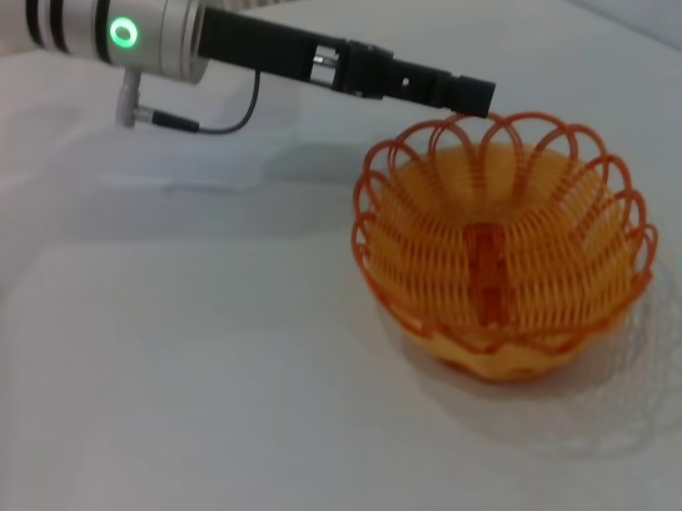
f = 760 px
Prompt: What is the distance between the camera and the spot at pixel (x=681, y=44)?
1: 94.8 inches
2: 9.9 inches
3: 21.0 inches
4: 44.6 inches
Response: 3

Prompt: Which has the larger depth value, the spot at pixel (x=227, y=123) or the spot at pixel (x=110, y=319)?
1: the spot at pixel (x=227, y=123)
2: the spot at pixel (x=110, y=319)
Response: 1

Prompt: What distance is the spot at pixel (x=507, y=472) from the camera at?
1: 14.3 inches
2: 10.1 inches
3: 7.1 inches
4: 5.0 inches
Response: 2

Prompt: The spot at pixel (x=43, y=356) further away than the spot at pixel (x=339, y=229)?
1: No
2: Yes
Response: 1

